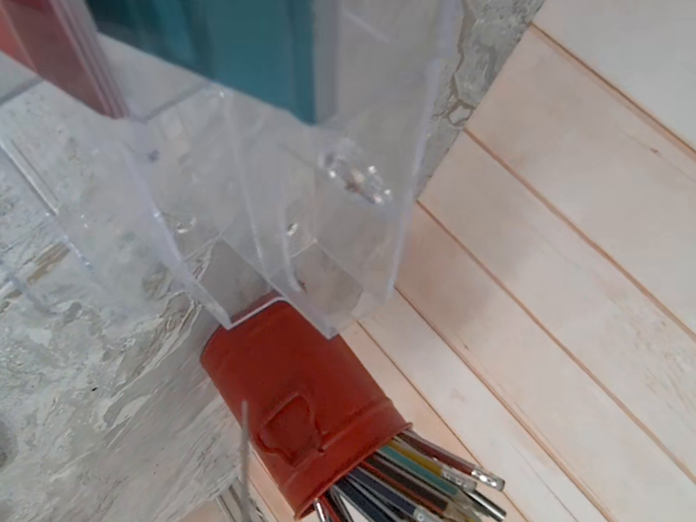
sensor-to-pixel (73,389) distance (m):
0.303
pixel (152,21) distance from lens (m):
0.083
estimated depth of pixel (52,426) (m):
0.317
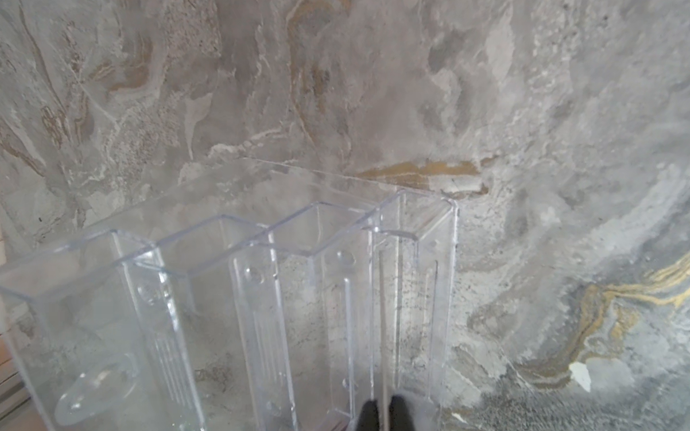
sensor-to-pixel (227,107) distance (m):
0.178
pixel (344,15) distance from lens (m):
0.134
estimated depth of pixel (670,245) (m):
0.110
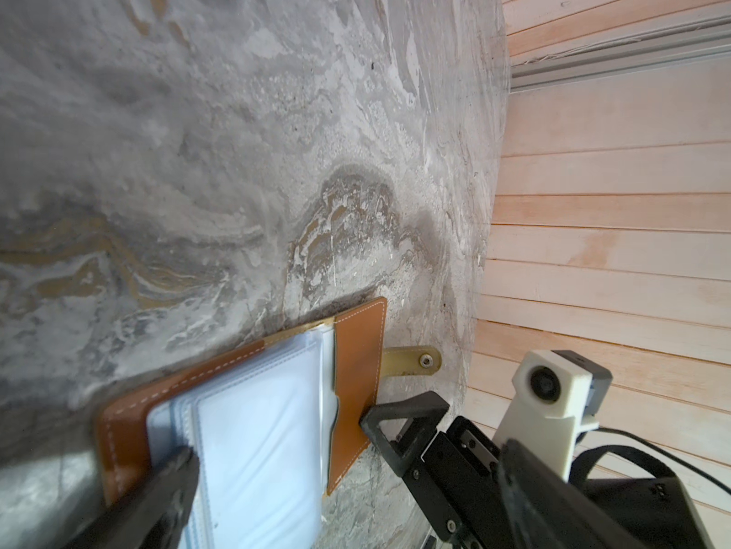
sensor-to-pixel (581,300) distance (m):
0.586
pixel (96,408) distance from lens (m):
0.077
estimated depth of pixel (472,67) (m):
0.349
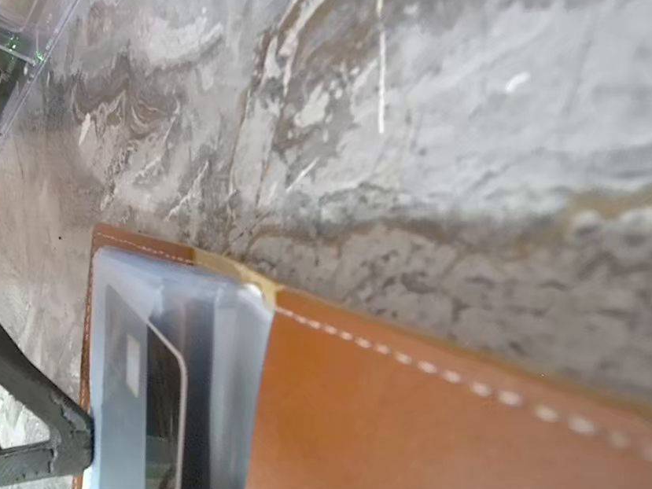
sensor-to-pixel (291,66) distance (m):
0.114
pixel (182,118) distance from lens (m):
0.142
estimated depth of pixel (54,194) (m):
0.209
